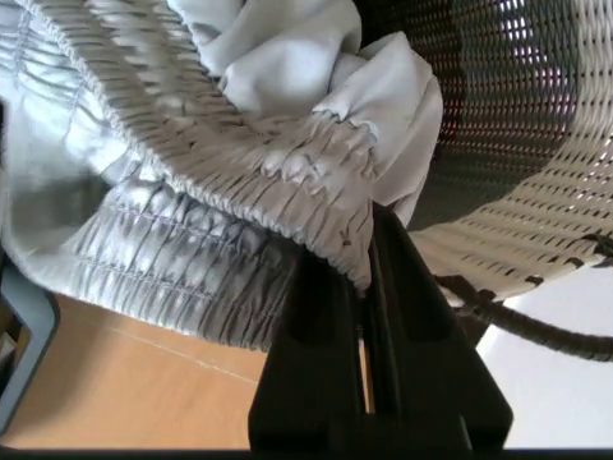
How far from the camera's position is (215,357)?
0.69m

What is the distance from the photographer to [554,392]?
700mm

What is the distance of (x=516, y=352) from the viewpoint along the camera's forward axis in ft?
2.57

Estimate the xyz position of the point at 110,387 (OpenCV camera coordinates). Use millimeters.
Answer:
(-304, 245, 649)

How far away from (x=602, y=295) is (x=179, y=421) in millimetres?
750

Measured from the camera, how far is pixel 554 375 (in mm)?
710

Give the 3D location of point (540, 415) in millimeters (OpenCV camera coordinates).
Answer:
(415, 329, 709)

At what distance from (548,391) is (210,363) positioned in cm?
59.4

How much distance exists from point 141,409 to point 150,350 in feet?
0.33

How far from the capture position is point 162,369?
0.66 metres

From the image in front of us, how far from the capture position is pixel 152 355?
2.132ft

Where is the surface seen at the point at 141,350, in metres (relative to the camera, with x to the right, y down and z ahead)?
(-0.256, 0.187, 0.649)

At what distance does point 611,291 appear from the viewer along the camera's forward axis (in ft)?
2.24

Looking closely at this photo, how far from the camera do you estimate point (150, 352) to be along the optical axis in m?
0.65

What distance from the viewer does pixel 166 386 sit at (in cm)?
67.6

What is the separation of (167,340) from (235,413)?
7.33 inches
